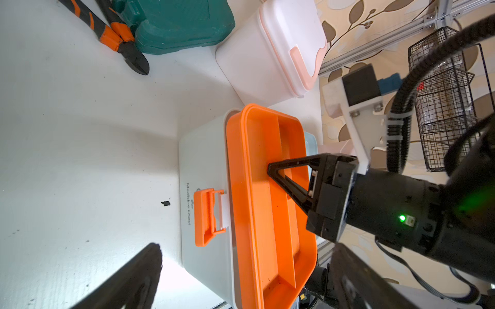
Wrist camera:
Pointing the fingers straight at the green case near (171,26) calls for a shift of 4.1 inches left and 5.0 inches up.
From the current fingertip position, the lid near (291,25) is reached by moving 2.8 inches right, 5.4 inches up and 10.7 inches forward.
In the gripper's forward direction, the gap from the tips to the green case near (171,26) measures 8.8 inches.
